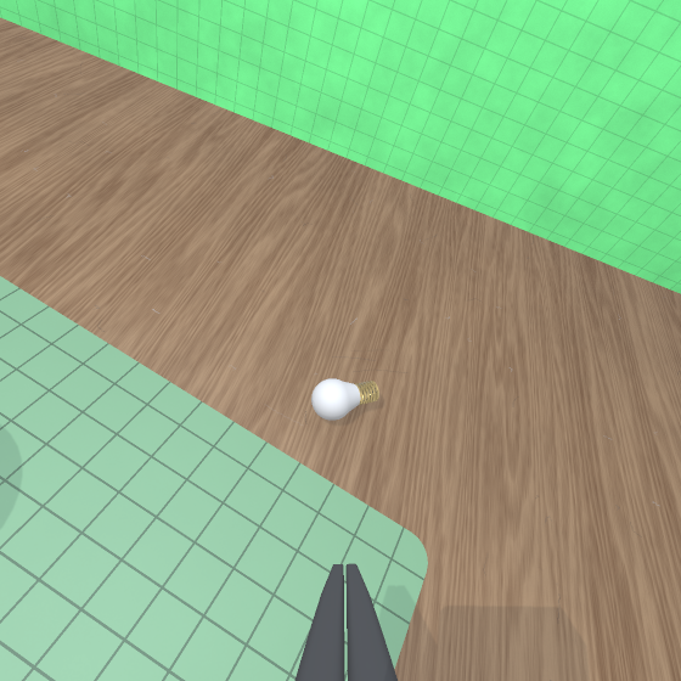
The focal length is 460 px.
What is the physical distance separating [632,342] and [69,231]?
0.41 meters

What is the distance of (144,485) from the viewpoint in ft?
0.65

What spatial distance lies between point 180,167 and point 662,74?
0.46 meters

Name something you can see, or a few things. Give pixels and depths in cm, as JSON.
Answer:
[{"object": "bulb", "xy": [342, 397], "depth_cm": 23.1}]

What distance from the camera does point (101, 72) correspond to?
15.83 inches

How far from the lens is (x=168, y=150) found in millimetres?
357

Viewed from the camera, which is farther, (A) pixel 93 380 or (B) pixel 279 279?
(B) pixel 279 279

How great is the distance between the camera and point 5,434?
19.6 cm

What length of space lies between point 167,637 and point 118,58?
639 mm

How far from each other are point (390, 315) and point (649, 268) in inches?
18.15

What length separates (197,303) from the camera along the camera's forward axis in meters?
0.27

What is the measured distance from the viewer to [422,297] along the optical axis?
33.0cm

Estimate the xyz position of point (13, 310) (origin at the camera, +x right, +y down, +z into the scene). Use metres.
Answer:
(-0.166, -0.015, 0.233)

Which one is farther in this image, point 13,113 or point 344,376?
point 13,113

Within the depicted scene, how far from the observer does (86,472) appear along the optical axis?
19.5 centimetres

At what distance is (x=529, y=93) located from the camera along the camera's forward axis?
48.2 cm

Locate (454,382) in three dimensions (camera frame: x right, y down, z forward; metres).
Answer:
(0.071, 0.026, 0.287)

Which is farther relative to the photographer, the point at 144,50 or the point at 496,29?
the point at 144,50
